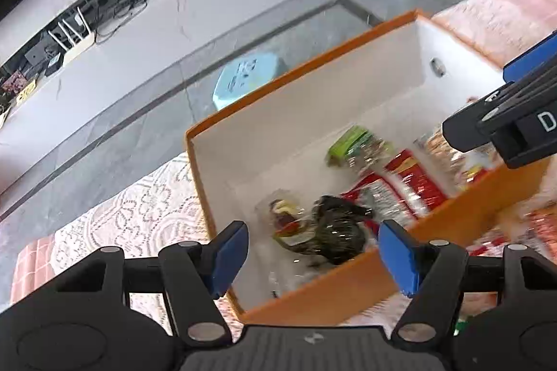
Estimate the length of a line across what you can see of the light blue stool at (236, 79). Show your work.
True size ~ 22.1 cm
Edge pixels: (213, 93), (277, 56)
Apparent size = sqrt((277 - 213)**2 + (93 - 56)**2) = 74 px
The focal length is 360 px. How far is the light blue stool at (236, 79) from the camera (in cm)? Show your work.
Distance from the camera = focal length * true size / apparent size = 360 * 22.1 / 74 = 107.5 cm
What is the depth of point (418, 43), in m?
0.396
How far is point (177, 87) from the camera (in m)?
1.425
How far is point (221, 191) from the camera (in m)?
0.366
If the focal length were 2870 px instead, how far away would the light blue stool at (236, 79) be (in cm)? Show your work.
Distance from the camera = focal length * true size / apparent size = 2870 * 22.1 / 74 = 857.1 cm
